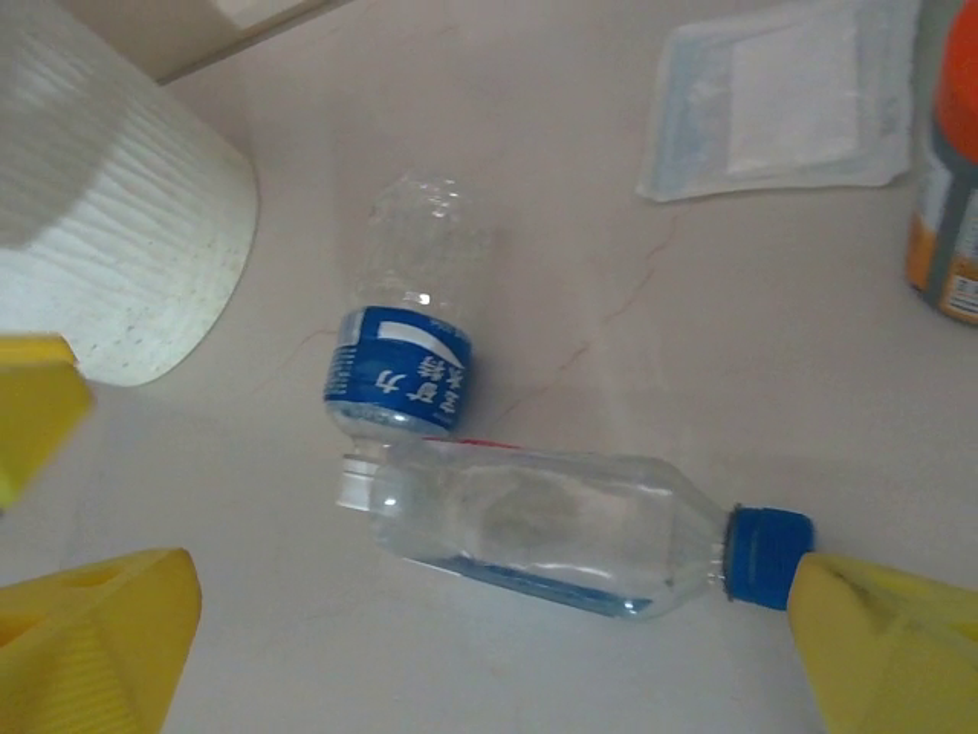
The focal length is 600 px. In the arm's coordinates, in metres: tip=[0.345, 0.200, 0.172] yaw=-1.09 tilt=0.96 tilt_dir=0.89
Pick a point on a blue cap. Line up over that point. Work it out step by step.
Blue cap: pixel (769, 557)
Going straight down, the gripper lands at: (680, 597)
Gap right in the image ≈ 0.028 m
Gap up in the image ≈ 0.011 m
Image right, in the arm's axes = (cos(yaw), sin(yaw)) = (cos(-1.09), sin(-1.09)) = (0.462, -0.887)
Image up, in the arm's axes = (-sin(yaw), cos(yaw)) = (0.887, 0.462)
Move = gap right · image right + gap up · image up = 0.028 · (0.462, -0.887) + 0.011 · (0.887, 0.462) = (0.023, -0.020) m
New position = tip + move = (0.345, 0.200) + (0.023, -0.020) = (0.368, 0.180) m
Distance to move = √(0.023² + (-0.020)²) = 0.030 m
Lined up before the move (within 0.02 m)? 0.030 ≥ 0.02, so no
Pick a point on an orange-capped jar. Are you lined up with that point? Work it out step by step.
Orange-capped jar: pixel (946, 168)
Going straight down, the gripper lands at: (680, 597)
Gap right in the image ≈ 0.088 m
Gap up in the image ≈ 0.099 m
Image right, in the arm's axes = (cos(yaw), sin(yaw)) = (cos(-1.09), sin(-1.09)) = (0.462, -0.887)
Image up, in the arm's axes = (-sin(yaw), cos(yaw)) = (0.887, 0.462)
Move = gap right · image right + gap up · image up = 0.088 · (0.462, -0.887) + 0.099 · (0.887, 0.462) = (0.128, -0.032) m
New position = tip + move = (0.345, 0.200) + (0.128, -0.032) = (0.473, 0.168) m
Distance to move = √(0.128² + (-0.032)²) = 0.132 m
Lined up (within 0.02 m)? 0.132 ≥ 0.02, so no
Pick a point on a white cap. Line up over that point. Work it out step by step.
White cap: pixel (356, 485)
Going straight down, the gripper lands at: (680, 597)
Gap right in the image ≈ -0.133 m
Gap up in the image ≈ 0.046 m
Image right, in the arm's axes = (cos(yaw), sin(yaw)) = (cos(-1.09), sin(-1.09)) = (0.462, -0.887)
Image up, in the arm's axes = (-sin(yaw), cos(yaw)) = (0.887, 0.462)
Move = gap right · image right + gap up · image up = -0.133 · (0.462, -0.887) + 0.046 · (0.887, 0.462) = (-0.021, 0.139) m
New position = tip + move = (0.345, 0.200) + (-0.021, 0.139) = (0.324, 0.339) m
Distance to move = √((-0.021)² + 0.139²) = 0.141 m
Lined up before the move (within 0.02 m)? 0.141 ≥ 0.02, so no
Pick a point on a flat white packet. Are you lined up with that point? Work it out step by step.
Flat white packet: pixel (786, 100)
Going straight down, the gripper lands at: (680, 597)
Gap right in the image ≈ 0.062 m
Gap up in the image ≈ 0.202 m
Image right, in the arm's axes = (cos(yaw), sin(yaw)) = (cos(-1.09), sin(-1.09)) = (0.462, -0.887)
Image up, in the arm's axes = (-sin(yaw), cos(yaw)) = (0.887, 0.462)
Move = gap right · image right + gap up · image up = 0.062 · (0.462, -0.887) + 0.202 · (0.887, 0.462) = (0.208, 0.038) m
New position = tip + move = (0.345, 0.200) + (0.208, 0.038) = (0.553, 0.238) m
Distance to move = √(0.208² + 0.038²) = 0.211 m
Lined up (within 0.02 m)? 0.211 ≥ 0.02, so no
